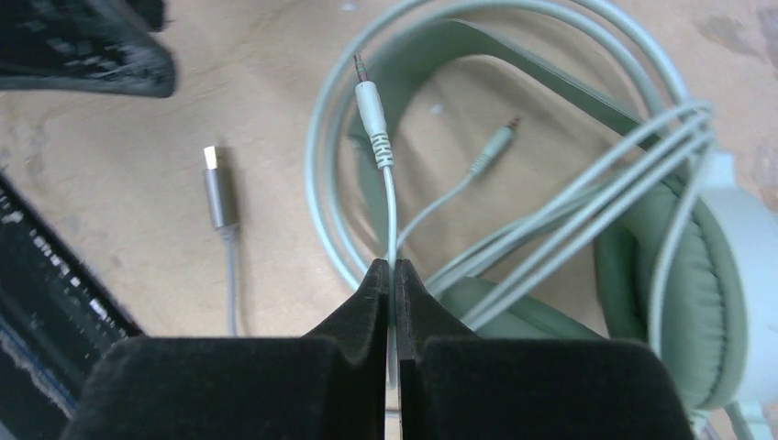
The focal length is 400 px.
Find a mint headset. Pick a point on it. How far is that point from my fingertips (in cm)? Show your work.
Where the fingertips would meet: pixel (392, 267), depth: about 15.0 cm
Mint headset: pixel (679, 228), depth: about 14.0 cm
Ahead = object depth - fingertip depth = 14.0 - 15.0 = -1.0 cm
Right of the fingertips: about 10.2 cm
Down from the fingertips: about -1.4 cm
Total distance = sqrt(ahead^2 + right^2 + down^2) = sqrt((-1.0)^2 + 10.2^2 + (-1.4)^2) = 10.3 cm
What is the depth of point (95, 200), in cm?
24.1
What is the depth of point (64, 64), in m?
0.099
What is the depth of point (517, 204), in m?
0.226
